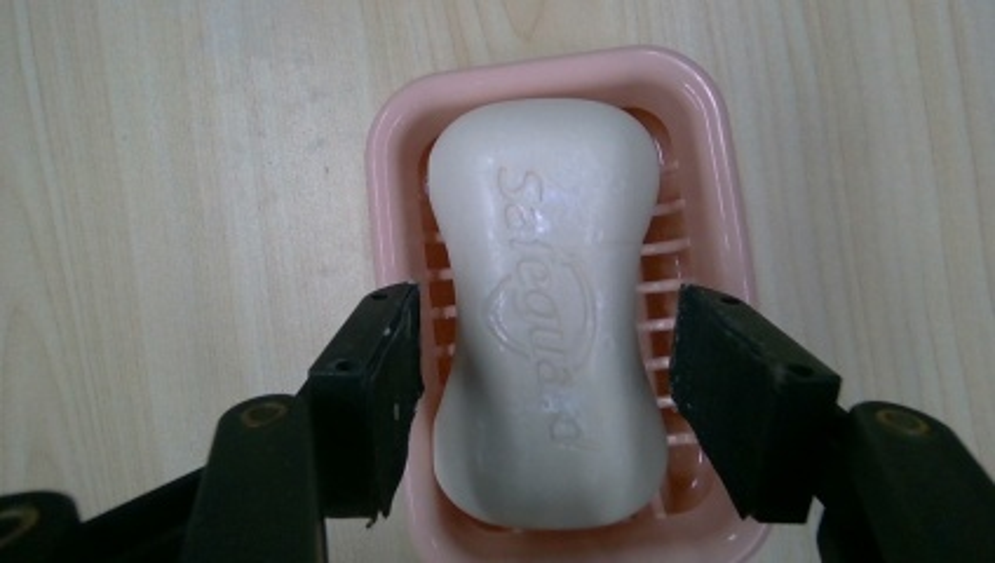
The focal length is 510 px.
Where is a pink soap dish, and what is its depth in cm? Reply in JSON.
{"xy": [688, 528], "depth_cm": 11.9}
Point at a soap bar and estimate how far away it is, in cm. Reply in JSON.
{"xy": [543, 165], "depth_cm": 10.3}
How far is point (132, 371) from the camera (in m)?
0.155
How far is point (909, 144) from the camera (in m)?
0.147
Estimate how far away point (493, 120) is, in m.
0.107
